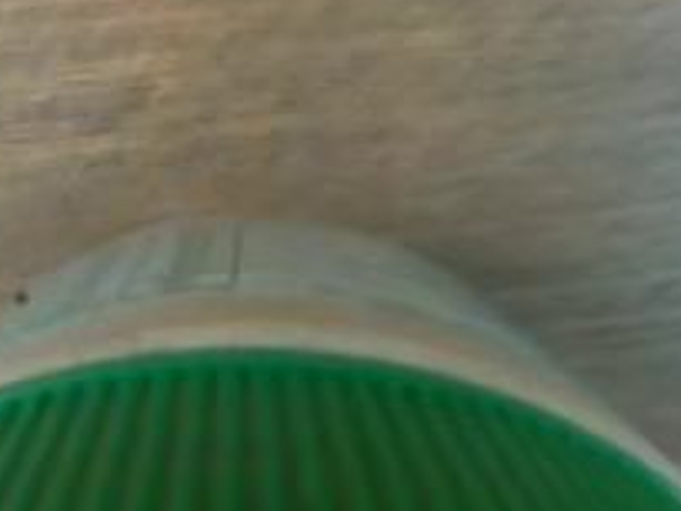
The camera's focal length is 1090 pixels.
**How far back from the lens is the point at <312, 222>? Answer in a sentence.**
The depth is 12.8 centimetres.

**Camera-to-point at <569, 312> range? Answer in a sentence.**
Its depth is about 13.6 centimetres.

**Find the depth of the point at <65, 75>. Answer in a sentence.**
The camera is 12.1 centimetres from the point at <65, 75>.

**Quick one: depth of the point at <415, 61>? Answer in a sentence.**
It's roughly 12.9 centimetres from the lens.

**What's the camera's distance to the point at <288, 225>? Answer in a sentence.**
It's roughly 12.6 centimetres from the lens.

**Give me the range from the camera to the point at <485, 131>. Tell me briefly.**
13.1 centimetres from the camera.

